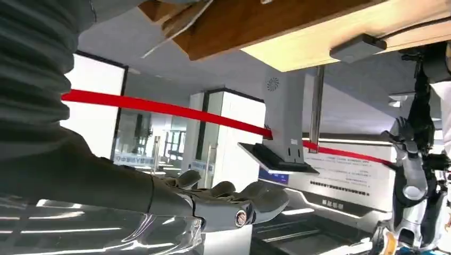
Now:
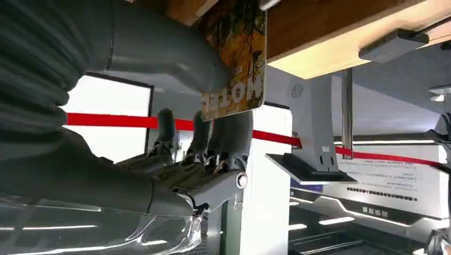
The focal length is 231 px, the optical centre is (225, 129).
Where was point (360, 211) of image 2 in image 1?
[319, 203]
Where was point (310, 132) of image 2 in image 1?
[281, 125]
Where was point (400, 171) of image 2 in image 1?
[358, 168]
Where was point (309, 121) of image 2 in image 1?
[281, 114]
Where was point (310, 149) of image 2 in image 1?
[280, 140]
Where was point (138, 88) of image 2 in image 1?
[112, 68]
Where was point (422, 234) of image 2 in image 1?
[370, 225]
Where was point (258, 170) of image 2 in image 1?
[230, 157]
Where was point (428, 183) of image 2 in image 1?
[380, 180]
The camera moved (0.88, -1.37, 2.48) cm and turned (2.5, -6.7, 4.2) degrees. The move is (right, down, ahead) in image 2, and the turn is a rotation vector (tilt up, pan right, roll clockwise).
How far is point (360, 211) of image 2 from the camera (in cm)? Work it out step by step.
Same point in image 1: (319, 203)
Lens distortion: small
With the camera's turn undone = (319, 203) rotated by (-2.5, 6.7, -4.2) degrees = (360, 210)
Disparity in y = 210 - 211 = -1 px, too small to triangulate
Depth ≈ 673.4 cm
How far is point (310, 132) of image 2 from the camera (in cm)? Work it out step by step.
Same point in image 1: (281, 125)
Lens distortion: small
With the camera's turn undone = (281, 125) rotated by (-2.5, 6.7, -4.2) degrees = (310, 130)
Disparity in y = 130 - 132 = -2 px, too small to triangulate
Depth ≈ 128.9 cm
